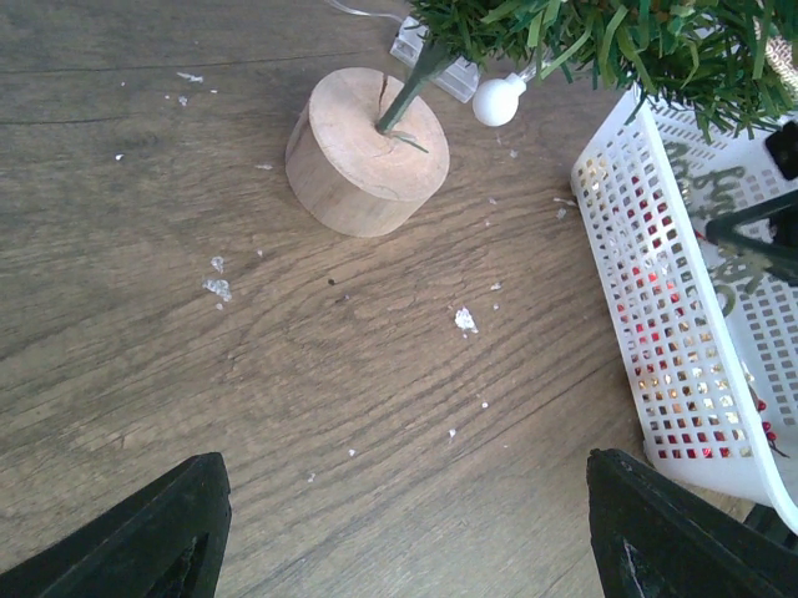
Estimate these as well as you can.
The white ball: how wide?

0.015 metres

